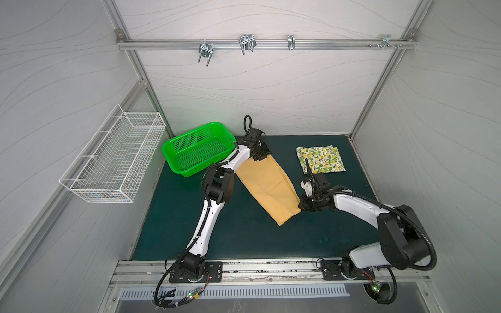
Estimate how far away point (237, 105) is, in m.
1.100
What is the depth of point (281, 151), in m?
1.165
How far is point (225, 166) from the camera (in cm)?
69.2
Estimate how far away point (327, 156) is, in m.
1.121
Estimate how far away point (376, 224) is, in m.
0.501
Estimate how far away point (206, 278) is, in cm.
73.1
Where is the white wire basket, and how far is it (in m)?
(125, 146), 0.756 m
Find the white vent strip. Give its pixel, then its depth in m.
(297, 290), 0.717 m
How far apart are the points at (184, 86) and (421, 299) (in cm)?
136.3
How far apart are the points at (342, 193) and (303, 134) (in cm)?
69.6
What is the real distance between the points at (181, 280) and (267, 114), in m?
0.913
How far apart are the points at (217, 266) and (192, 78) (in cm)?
86.9
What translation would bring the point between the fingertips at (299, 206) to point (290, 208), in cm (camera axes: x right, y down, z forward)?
-4.7, 0.5, -1.3
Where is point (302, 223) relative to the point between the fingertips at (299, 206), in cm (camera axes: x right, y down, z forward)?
0.9, 7.1, -2.5
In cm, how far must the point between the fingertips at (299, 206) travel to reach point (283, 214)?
8.8
